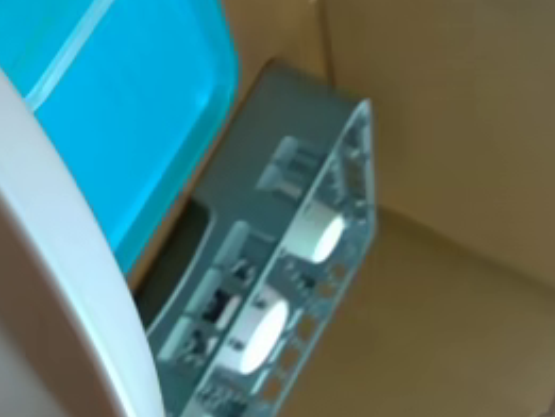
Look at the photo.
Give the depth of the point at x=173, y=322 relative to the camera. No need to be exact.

Approx. 25 inches

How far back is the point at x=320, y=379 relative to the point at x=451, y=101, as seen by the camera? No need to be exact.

Approx. 19 inches

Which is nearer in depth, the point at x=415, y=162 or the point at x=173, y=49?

The point at x=173, y=49

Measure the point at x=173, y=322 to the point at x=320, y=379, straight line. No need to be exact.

Approx. 28 inches

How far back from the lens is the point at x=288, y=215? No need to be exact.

Approx. 26 inches

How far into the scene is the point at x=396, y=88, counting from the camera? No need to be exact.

Approx. 34 inches

